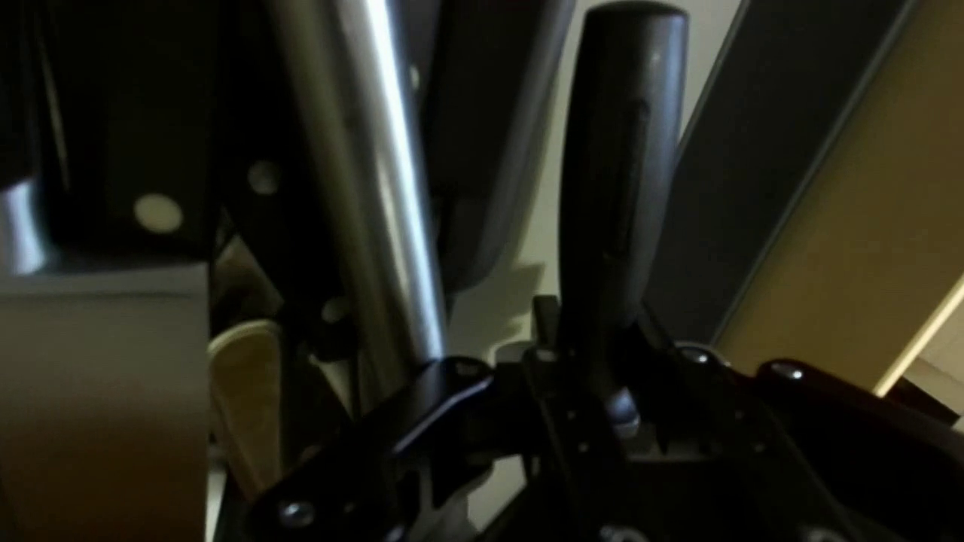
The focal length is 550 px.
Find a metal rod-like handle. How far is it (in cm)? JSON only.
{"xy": [340, 40], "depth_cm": 8.1}
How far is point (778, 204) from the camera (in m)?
0.178
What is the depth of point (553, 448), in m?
0.090
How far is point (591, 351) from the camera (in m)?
0.145
